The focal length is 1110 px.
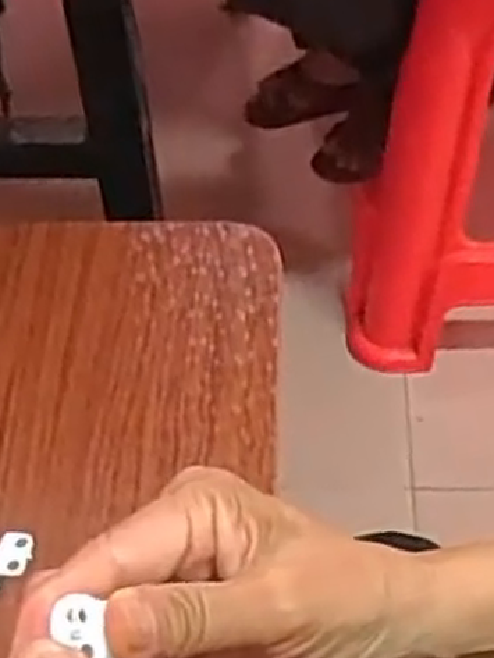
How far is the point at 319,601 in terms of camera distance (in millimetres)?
316

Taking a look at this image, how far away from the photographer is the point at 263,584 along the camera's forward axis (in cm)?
31.3

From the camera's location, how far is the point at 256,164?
4.506 ft

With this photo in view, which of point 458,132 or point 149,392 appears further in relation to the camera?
point 458,132

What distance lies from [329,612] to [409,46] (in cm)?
74.6

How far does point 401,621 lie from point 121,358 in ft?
0.669

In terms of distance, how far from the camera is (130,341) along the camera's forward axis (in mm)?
499

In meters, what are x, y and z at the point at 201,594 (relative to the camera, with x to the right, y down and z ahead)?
(-0.013, 0.076, 0.312)

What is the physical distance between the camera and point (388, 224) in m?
1.112

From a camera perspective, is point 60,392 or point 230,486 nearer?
point 230,486

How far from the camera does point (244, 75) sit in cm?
137.0

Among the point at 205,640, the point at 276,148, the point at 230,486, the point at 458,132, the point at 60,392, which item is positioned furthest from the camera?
the point at 276,148

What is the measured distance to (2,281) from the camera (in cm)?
51.0

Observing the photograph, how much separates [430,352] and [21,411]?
0.725 metres

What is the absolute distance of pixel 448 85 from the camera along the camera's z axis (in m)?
0.975

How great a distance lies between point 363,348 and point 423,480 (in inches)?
6.95

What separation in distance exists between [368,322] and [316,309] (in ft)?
0.211

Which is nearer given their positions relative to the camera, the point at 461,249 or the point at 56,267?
the point at 56,267

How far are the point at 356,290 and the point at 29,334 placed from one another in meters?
0.710

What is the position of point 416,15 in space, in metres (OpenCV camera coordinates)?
(0.141, -0.255, 0.946)

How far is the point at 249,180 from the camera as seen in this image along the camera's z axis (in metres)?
1.377

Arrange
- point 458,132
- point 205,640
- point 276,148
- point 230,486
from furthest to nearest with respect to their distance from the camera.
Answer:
point 276,148
point 458,132
point 230,486
point 205,640

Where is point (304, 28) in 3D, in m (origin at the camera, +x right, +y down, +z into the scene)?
(0.047, -0.236, 0.919)
